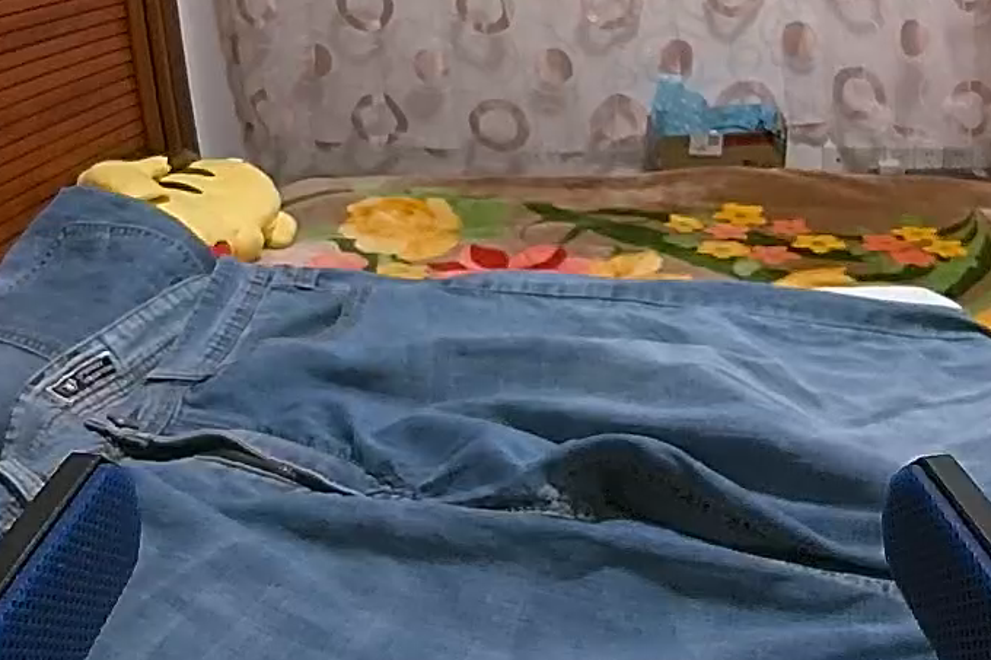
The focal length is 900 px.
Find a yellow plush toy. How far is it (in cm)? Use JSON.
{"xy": [229, 203], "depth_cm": 131.1}
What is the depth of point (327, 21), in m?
2.30
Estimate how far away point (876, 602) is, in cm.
26.5
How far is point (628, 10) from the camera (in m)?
2.15
